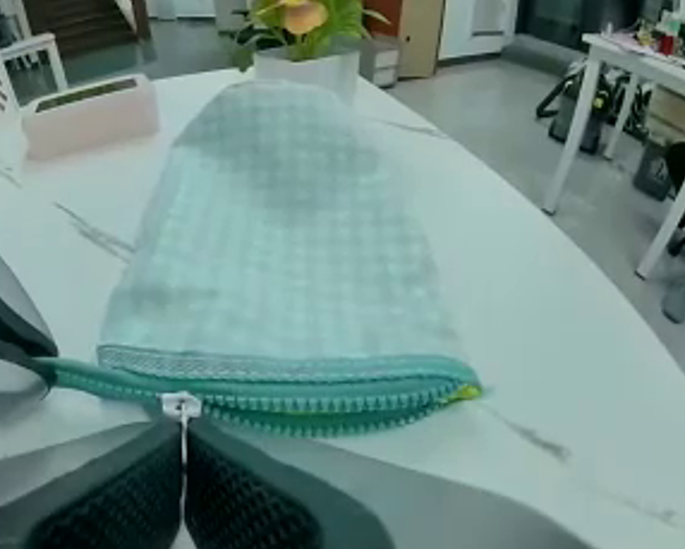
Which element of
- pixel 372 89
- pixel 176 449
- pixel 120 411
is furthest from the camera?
pixel 372 89

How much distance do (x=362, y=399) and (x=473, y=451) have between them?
0.044 metres

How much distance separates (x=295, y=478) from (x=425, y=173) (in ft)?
0.755

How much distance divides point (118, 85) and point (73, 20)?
5003 mm

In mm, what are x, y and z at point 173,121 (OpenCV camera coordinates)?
(-164, -160, 322)

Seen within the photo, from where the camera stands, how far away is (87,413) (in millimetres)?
109

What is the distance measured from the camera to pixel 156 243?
0.467 feet

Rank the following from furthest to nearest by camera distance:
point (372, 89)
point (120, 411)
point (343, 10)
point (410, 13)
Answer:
point (410, 13)
point (372, 89)
point (343, 10)
point (120, 411)

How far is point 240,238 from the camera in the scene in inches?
6.12

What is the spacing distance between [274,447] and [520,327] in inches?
5.11

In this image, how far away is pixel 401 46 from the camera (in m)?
2.721

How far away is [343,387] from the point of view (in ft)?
0.435

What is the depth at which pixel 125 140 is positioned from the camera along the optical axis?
0.285 m

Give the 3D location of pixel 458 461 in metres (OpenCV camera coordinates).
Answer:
(0.044, 0.064, 0.128)

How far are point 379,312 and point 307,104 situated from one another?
11.9cm

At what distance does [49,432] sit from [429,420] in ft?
0.467

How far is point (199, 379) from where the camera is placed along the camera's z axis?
118mm

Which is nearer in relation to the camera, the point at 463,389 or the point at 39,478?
the point at 39,478

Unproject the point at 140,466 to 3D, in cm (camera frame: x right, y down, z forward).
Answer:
(-4.7, 5.1, 7.6)

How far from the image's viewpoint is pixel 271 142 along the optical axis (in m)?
0.180

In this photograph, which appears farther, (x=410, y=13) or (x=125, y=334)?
(x=410, y=13)

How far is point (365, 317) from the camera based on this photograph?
15.0 centimetres

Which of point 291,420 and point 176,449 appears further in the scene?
point 291,420
